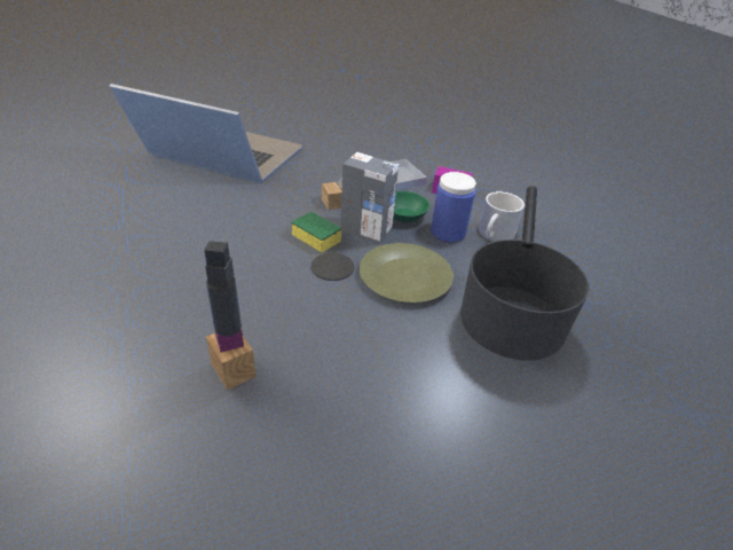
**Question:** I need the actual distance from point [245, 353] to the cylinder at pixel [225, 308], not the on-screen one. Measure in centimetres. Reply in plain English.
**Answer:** They're about 9.4 centimetres apart.

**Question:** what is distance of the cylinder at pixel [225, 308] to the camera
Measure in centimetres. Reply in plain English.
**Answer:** 69.6 centimetres, roughly.

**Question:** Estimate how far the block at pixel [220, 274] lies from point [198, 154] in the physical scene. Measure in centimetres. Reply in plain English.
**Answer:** 71.2 centimetres or so.

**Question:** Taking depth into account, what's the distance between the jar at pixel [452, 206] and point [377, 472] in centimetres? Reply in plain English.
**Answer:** Roughly 58.2 centimetres.

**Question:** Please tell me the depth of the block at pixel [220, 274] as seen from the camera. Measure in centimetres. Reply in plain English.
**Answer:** 66.5 centimetres or so.

